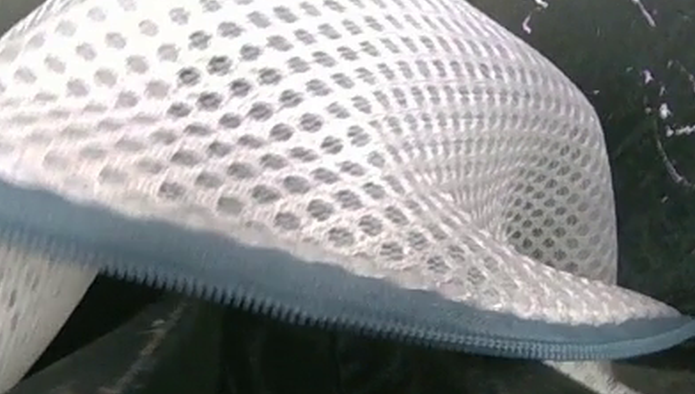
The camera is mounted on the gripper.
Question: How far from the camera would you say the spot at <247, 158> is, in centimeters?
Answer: 10.6 cm

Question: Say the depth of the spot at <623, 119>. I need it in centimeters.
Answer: 23.9 cm

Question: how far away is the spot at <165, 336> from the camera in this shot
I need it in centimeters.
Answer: 10.8 cm

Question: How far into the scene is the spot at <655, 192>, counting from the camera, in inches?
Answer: 9.8 in

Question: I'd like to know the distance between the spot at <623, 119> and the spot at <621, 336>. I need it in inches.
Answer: 5.4 in

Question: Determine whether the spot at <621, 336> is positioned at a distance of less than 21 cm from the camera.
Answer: yes

